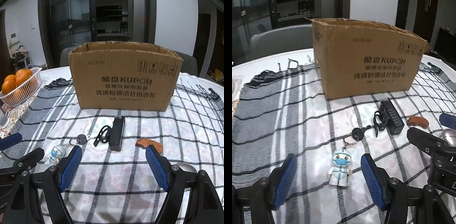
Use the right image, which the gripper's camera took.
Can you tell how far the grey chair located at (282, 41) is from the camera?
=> ~47.2 cm
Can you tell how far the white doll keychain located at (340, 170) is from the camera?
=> ~15.2 cm
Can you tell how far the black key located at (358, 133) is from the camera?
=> ~20.9 cm
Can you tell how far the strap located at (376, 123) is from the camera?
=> ~22.5 cm
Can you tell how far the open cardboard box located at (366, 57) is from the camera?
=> ~21.6 cm
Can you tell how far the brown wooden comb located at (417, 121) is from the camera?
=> ~23.6 cm
